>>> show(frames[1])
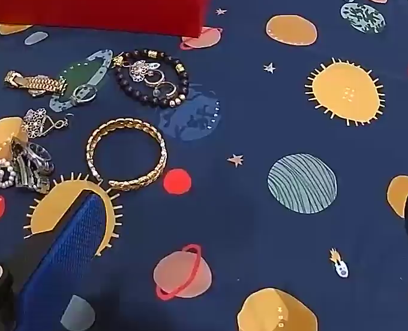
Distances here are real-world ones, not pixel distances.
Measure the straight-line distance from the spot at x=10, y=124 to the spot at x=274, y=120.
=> about 0.215m
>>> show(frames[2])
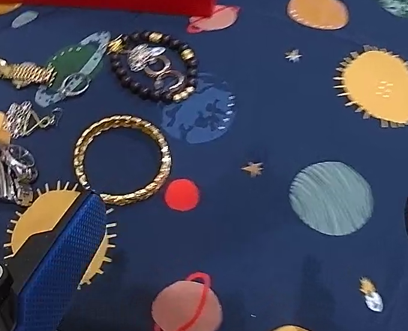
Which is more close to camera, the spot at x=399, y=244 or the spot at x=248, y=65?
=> the spot at x=399, y=244
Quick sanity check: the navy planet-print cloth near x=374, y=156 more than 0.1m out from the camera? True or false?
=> true
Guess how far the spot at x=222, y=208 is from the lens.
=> about 0.211m
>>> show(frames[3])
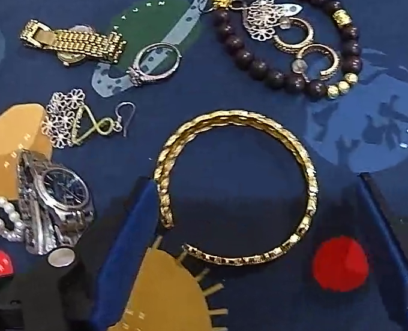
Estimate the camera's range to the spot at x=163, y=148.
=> about 0.145m
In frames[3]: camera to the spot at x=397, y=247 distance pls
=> about 0.079m
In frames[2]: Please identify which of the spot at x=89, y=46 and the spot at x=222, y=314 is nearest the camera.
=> the spot at x=222, y=314
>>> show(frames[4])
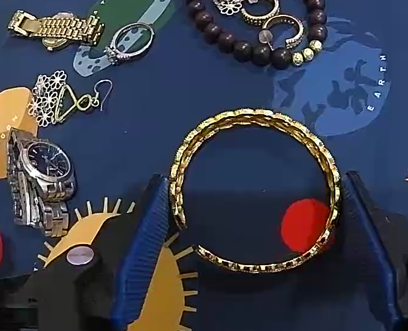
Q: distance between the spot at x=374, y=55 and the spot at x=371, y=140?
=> about 0.037m
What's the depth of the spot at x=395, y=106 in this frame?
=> about 0.127m
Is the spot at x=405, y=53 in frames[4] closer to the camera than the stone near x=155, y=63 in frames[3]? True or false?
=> true
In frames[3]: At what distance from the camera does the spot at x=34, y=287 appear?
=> about 0.073m
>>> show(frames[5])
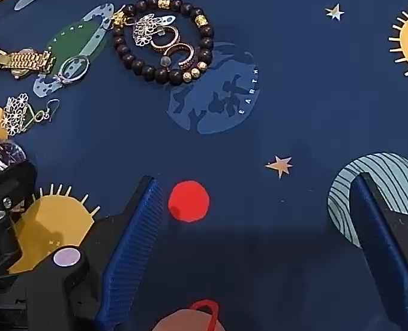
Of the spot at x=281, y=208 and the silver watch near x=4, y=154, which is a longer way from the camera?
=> the silver watch near x=4, y=154
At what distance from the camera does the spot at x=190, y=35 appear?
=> about 0.201m
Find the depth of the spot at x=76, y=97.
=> about 0.206m
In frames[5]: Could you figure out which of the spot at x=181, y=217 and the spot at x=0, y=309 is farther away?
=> the spot at x=181, y=217
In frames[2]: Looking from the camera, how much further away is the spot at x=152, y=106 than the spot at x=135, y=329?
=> about 0.060m
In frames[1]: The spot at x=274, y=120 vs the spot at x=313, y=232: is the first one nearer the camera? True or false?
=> false
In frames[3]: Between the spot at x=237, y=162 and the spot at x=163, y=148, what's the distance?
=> about 0.030m
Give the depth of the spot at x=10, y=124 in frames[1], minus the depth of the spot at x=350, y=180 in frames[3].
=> 0.152m
